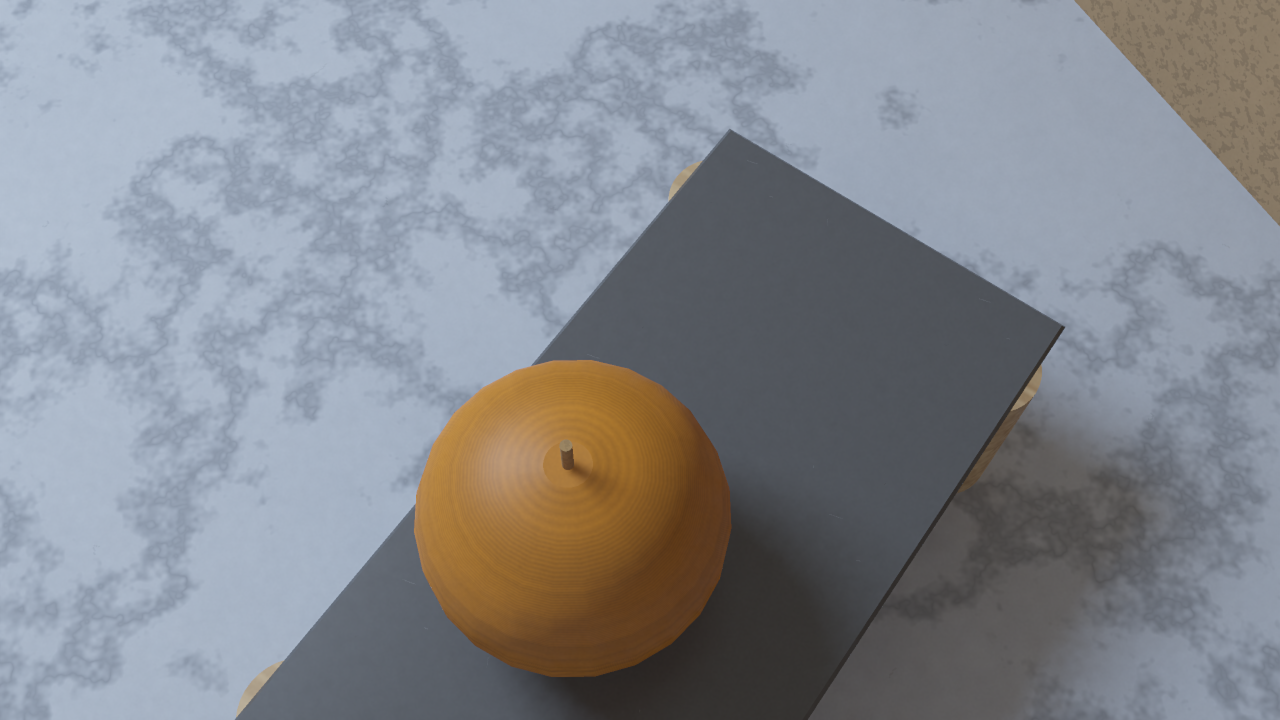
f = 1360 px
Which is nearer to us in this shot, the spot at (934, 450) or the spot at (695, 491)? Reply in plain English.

The spot at (695, 491), by the look of it.

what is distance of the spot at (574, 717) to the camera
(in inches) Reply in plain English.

About 12.4 in from the camera.

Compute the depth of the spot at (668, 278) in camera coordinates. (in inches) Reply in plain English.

Its depth is about 14.4 in.

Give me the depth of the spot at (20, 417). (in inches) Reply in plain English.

Roughly 16.3 in from the viewpoint.

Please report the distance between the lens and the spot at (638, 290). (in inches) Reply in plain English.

It's 14.3 in away.

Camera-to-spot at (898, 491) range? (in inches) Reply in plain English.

The camera is 13.4 in from the spot at (898, 491).

